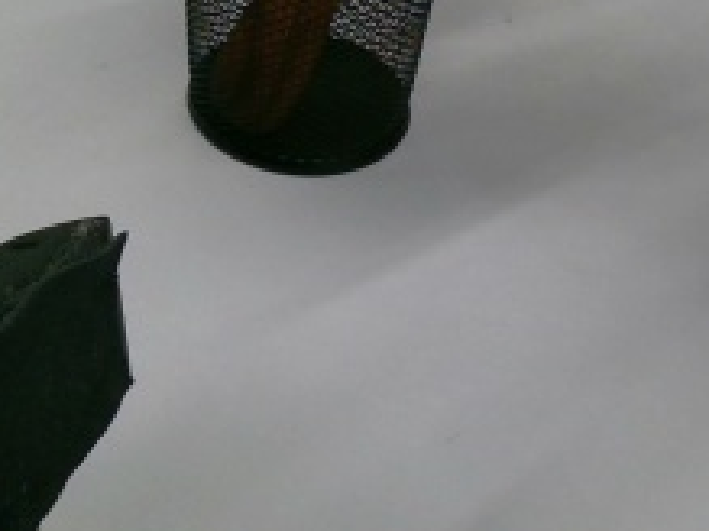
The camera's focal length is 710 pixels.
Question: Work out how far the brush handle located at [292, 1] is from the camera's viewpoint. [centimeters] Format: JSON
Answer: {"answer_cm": 20.0}

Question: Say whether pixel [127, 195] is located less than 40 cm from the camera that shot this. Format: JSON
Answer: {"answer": true}

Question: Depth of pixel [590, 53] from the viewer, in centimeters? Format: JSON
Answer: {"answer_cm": 32.4}

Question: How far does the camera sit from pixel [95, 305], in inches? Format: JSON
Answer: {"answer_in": 3.2}

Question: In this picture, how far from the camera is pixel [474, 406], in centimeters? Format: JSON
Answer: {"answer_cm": 19.2}

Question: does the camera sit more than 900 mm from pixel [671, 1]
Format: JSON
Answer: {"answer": false}

